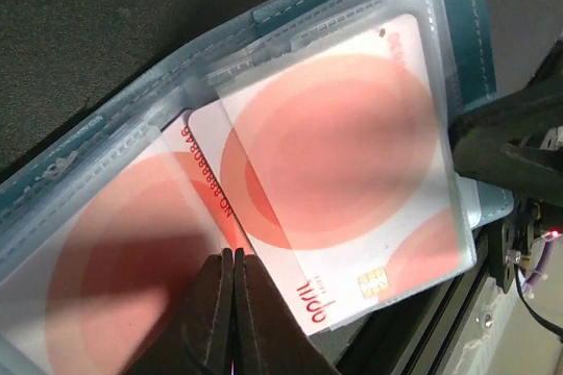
(1) Let's figure out how wide the card @ (323, 147) is. Report lengths in cm. Return JSON.
Solution: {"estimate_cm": 5.7}
(2) depth of the card @ (323, 147)
Report lengths in cm. Return JSON.
Solution: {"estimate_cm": 9.7}
